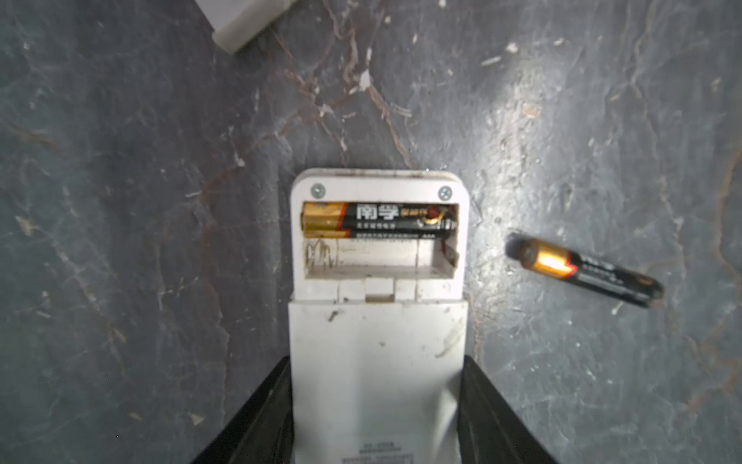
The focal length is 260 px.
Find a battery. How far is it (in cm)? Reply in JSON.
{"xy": [570, 266], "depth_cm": 8.4}
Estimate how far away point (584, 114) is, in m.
0.085
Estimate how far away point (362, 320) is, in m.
0.077
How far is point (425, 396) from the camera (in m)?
0.082
